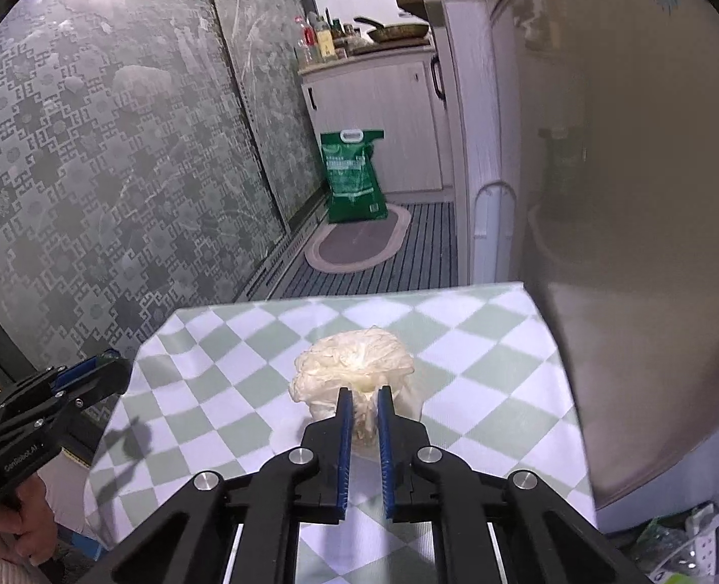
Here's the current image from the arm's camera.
Which is further into the scene, the spot at 378,131 or the spot at 439,489?
(a) the spot at 439,489 (b) the spot at 378,131
Answer: b
Estimate the camera's range to the spot at 439,460.
(a) 7.2 centimeters (b) 12.9 centimeters (c) 23.1 centimeters (d) 4.0 centimeters
Answer: a
What distance separates the spot at 148,529 from the camera?
(a) 11.6 centimeters (b) 4.1 centimeters (c) 5.8 centimeters (d) 8.2 centimeters
Answer: b
distance the spot at 366,545 and the spot at 148,529
(a) 27.7 centimeters (b) 9.3 centimeters (c) 5.3 centimeters (d) 16.0 centimeters
Answer: b
How far off is the spot at 297,267 from whoever took this picture?
(a) 169.1 centimeters (b) 116.0 centimeters (c) 79.6 centimeters
Answer: b
